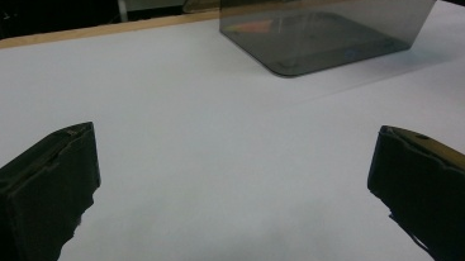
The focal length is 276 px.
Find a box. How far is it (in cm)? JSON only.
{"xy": [321, 24], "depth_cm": 27.4}
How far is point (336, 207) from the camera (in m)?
0.178
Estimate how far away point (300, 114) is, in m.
0.254
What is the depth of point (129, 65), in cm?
32.3
